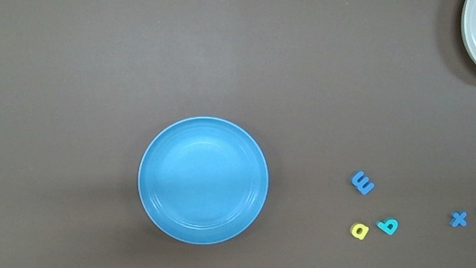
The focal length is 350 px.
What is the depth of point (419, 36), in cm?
53.8
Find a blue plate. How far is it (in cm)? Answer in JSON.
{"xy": [202, 181], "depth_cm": 55.5}
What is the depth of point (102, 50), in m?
0.53
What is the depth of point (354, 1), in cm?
52.8
